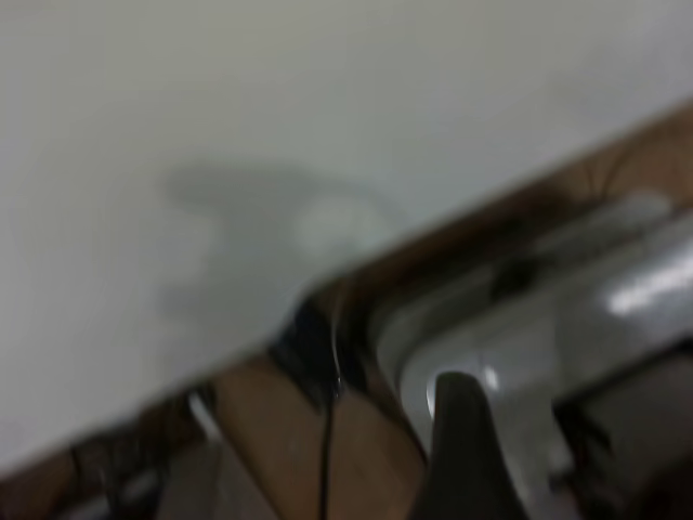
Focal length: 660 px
From the viewpoint of this photo, the spot at pixel <4, 455> is 457 mm away.
From where the picture was taken, the spot at pixel <299, 86> is about 455 mm away.
The Euclidean distance from the spot at pixel <582, 120> to the spot at pixel <62, 80> measures 359 mm.
In this image, the depth of the spot at pixel <179, 200> is roughly 452 mm.
The spot at pixel <160, 179> lies at roughly 449 mm from the camera.
Relative to the camera, the spot at pixel <582, 120> sits at a depth of 489 mm.
Relative to the camera, the spot at pixel <62, 80> sits at a depth of 432 mm.
The spot at pixel <494, 126> is at a depth of 480 mm.
